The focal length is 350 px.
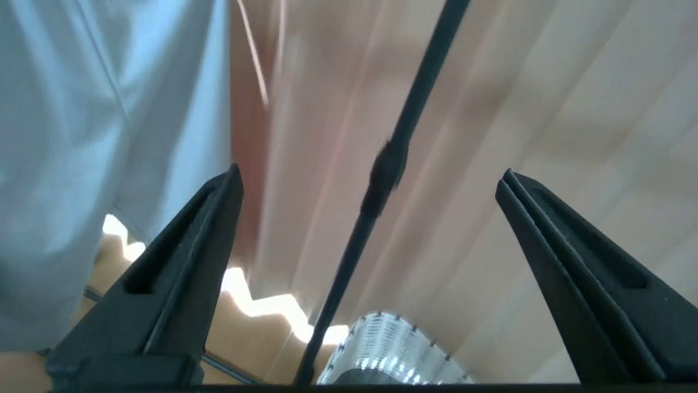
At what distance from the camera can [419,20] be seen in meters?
0.516

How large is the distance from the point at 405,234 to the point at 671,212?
0.443 meters

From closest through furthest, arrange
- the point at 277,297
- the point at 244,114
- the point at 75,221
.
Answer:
the point at 75,221 → the point at 244,114 → the point at 277,297

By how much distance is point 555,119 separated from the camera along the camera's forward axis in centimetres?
53.1

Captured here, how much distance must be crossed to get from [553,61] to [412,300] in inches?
22.66

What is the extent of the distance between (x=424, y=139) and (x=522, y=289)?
1.256ft

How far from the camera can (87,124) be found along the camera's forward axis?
48.0 cm

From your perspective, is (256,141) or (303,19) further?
(256,141)

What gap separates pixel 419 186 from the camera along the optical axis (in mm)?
675

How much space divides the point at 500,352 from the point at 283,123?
73.2 cm

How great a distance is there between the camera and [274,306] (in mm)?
1038

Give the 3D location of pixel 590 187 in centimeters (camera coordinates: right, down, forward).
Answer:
(39.3, -2.4, 57.2)

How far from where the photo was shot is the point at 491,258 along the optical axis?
0.705m

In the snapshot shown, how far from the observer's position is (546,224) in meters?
0.140

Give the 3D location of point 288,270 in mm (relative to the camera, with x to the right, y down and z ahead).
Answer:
(-170, 186, 951)

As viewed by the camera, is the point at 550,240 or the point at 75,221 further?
the point at 75,221

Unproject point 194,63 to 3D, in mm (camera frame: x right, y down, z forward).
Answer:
(-239, -210, 526)

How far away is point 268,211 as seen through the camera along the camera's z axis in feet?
2.752

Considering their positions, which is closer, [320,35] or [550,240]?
[550,240]

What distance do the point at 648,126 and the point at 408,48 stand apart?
36.5 centimetres

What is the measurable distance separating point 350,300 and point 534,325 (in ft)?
1.433

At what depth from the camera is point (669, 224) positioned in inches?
22.29

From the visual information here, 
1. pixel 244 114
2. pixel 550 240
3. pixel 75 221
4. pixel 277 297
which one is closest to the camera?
pixel 550 240
